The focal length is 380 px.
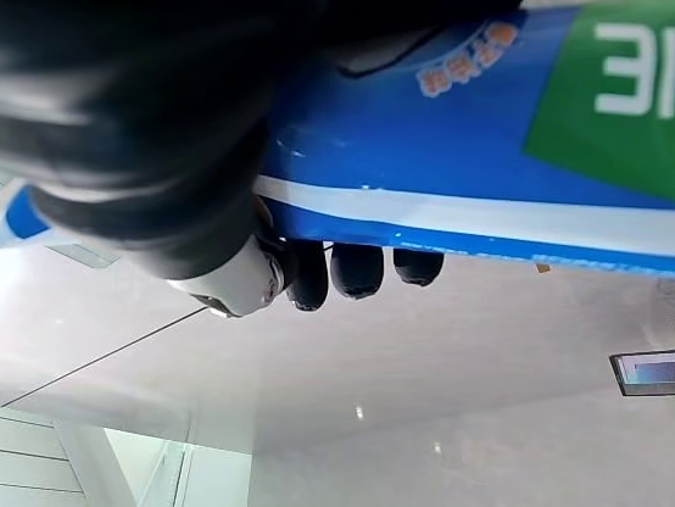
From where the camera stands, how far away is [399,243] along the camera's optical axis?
9.4 centimetres

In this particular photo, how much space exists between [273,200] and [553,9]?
0.067 m

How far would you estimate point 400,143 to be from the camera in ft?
0.250

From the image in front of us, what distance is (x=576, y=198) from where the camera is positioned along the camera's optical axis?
68 mm

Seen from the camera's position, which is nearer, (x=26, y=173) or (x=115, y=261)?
(x=26, y=173)

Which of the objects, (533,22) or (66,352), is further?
(66,352)

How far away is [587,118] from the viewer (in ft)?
0.211

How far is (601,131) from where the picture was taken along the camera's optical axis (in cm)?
6.4

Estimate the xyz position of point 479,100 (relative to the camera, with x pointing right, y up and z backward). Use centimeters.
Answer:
(2.5, 2.7, -6.9)

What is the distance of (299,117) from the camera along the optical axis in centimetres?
8.1

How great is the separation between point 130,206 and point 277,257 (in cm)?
4.6

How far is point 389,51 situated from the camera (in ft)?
0.254

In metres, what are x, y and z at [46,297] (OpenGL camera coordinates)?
(-0.572, -0.088, -0.736)

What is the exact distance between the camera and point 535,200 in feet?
0.233

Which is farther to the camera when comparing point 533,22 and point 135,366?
point 135,366

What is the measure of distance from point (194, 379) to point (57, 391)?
1.419ft

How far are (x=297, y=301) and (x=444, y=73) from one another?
0.095m
